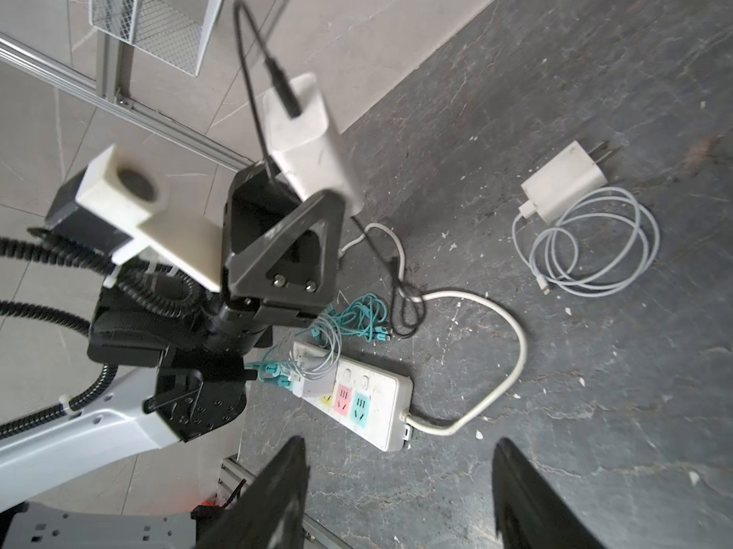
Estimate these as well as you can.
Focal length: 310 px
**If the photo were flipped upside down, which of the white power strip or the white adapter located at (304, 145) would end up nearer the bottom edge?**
The white adapter.

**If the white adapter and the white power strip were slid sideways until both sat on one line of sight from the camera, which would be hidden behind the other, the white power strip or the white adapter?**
The white power strip.

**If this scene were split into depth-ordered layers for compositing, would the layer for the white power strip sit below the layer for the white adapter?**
Yes.

